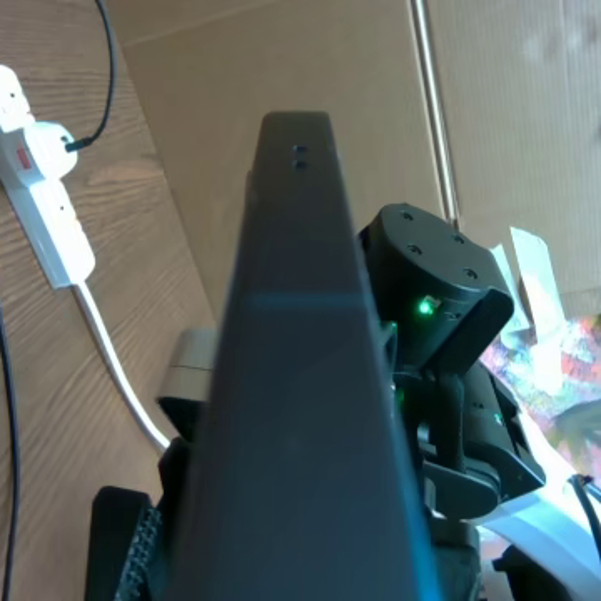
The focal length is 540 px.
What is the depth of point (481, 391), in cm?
28.1
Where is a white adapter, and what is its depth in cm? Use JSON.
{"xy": [24, 141], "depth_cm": 45.6}
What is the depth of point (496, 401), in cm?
28.5
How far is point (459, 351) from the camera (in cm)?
24.8
